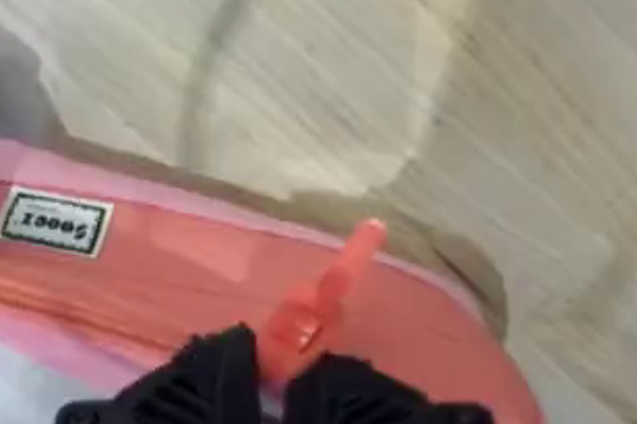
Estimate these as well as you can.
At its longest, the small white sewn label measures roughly 0.037 meters.
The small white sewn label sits 0.256 meters from the camera.
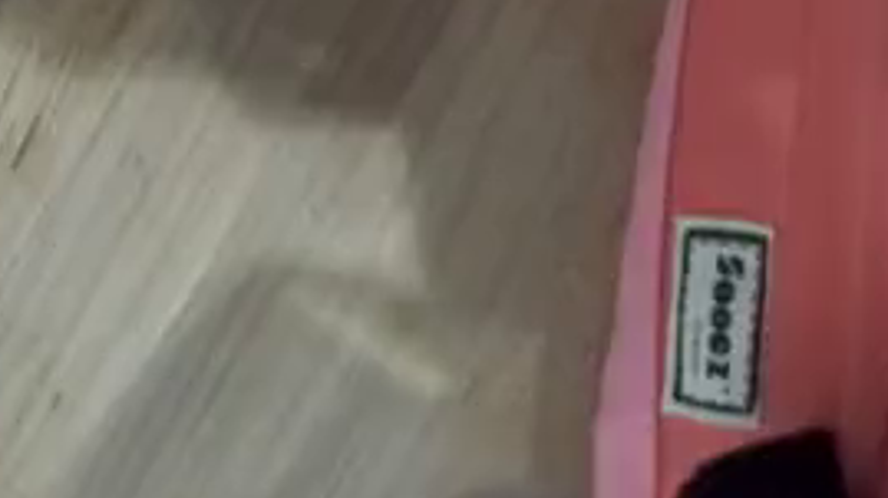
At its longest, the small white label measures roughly 0.033 meters.
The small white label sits 0.198 meters from the camera.
